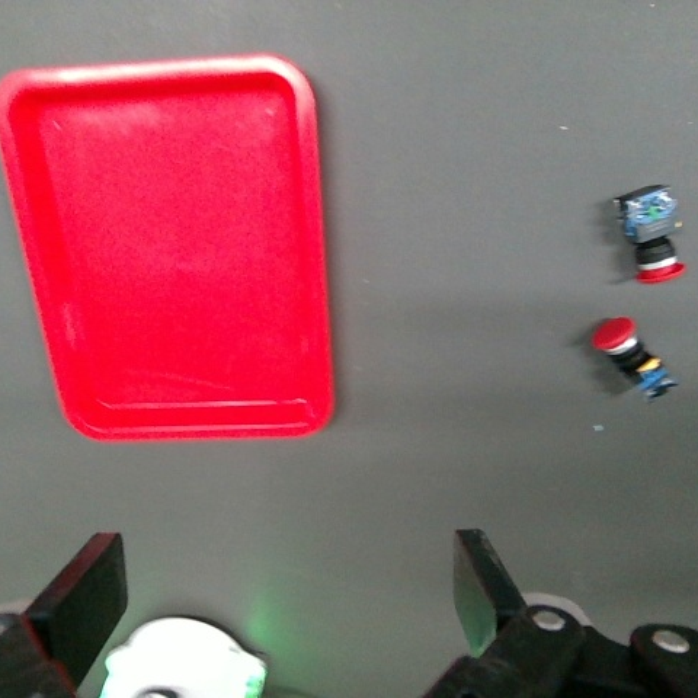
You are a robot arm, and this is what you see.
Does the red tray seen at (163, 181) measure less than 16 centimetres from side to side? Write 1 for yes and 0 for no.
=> 0
